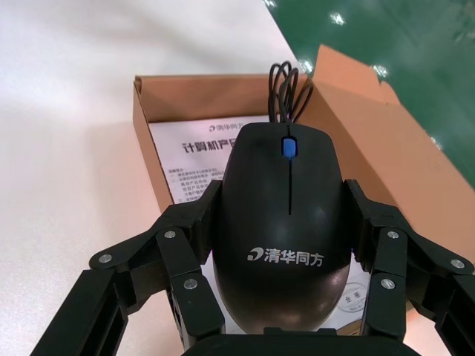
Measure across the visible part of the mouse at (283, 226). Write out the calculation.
Actual span ≈ 5.4 cm
Edges: (216, 230), (345, 223)
Apparent span = √((345 − 216)² + (230 − 223)²) = 129 px
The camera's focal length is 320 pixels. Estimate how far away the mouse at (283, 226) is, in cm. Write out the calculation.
Distance from the camera = focal length × actual span / apparent span = 320 × 5.4 / 129 = 13.4 cm
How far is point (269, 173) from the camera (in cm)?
13.6
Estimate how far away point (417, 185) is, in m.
0.32
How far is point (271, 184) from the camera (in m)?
0.13
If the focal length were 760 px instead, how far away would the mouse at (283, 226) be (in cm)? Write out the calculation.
Distance from the camera = focal length × actual span / apparent span = 760 × 5.4 / 129 = 31.8 cm
